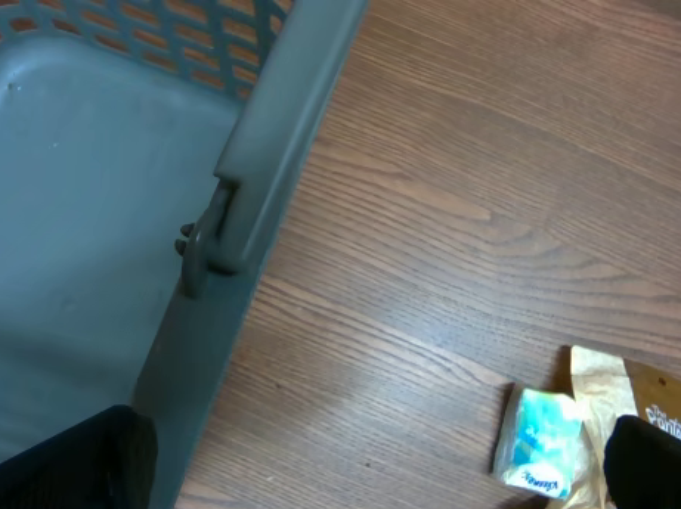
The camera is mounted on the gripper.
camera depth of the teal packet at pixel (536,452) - 35.0 centimetres
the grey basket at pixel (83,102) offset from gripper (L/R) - 21.4 centimetres to the left
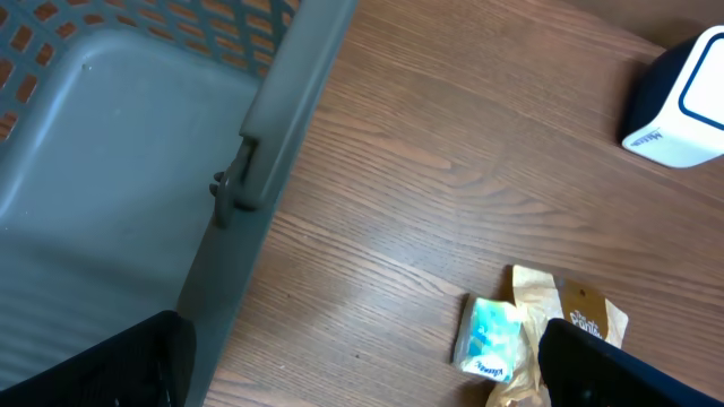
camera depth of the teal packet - 35.0 centimetres
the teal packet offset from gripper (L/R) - 11.8 centimetres to the right
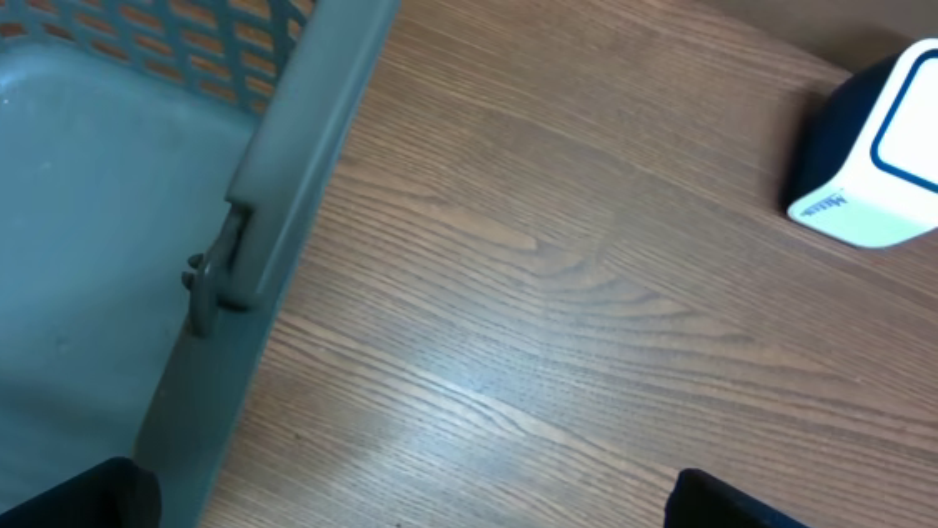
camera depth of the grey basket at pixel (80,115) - 37.8 centimetres
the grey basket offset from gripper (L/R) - 23.0 centimetres to the left
